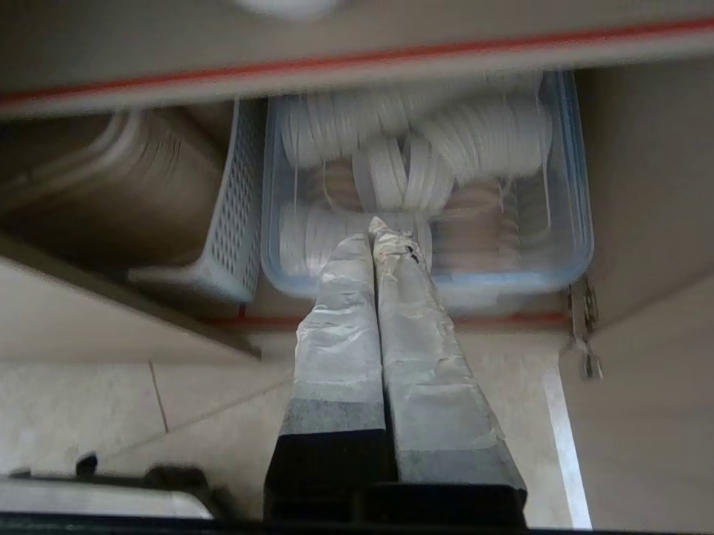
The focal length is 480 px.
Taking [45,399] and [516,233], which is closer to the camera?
[516,233]

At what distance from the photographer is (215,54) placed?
0.29 metres

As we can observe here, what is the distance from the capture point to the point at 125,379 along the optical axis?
770mm

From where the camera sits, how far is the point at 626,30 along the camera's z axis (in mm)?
262

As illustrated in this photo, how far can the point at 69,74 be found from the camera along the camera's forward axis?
1.002 feet

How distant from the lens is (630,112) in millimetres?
390

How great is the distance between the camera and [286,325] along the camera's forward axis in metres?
0.65

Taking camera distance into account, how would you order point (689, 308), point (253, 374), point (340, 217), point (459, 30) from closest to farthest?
point (459, 30) → point (689, 308) → point (340, 217) → point (253, 374)

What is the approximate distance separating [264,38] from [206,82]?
46 millimetres

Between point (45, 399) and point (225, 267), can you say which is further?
point (45, 399)

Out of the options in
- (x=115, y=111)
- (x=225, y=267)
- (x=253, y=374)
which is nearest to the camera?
(x=115, y=111)

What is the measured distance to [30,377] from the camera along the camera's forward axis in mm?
793

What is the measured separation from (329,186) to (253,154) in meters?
0.16

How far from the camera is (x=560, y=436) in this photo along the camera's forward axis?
25.92 inches

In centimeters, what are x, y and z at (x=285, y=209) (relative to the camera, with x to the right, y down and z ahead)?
(-7.5, -6.1, 49.4)

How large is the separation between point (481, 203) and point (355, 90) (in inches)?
7.26

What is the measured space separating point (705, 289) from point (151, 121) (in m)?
0.46

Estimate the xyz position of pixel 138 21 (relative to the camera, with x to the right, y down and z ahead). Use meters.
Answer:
(-0.147, -0.166, 0.311)

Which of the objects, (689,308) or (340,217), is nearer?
(689,308)

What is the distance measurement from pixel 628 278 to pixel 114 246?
0.54 metres

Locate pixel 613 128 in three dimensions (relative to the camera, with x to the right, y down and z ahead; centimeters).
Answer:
(22.1, -12.0, 42.3)

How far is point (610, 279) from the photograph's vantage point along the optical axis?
0.46 meters

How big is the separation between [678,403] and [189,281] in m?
0.46
